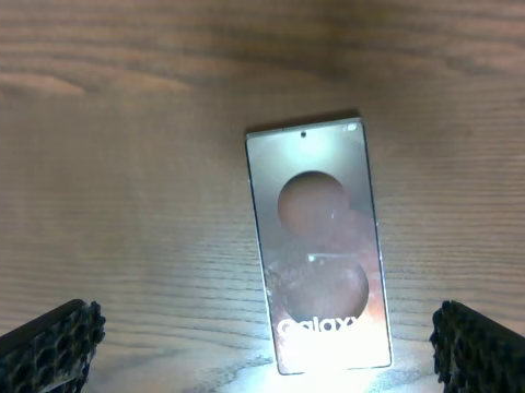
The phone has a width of 7.5 centimetres.
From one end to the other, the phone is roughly 16.1 centimetres.
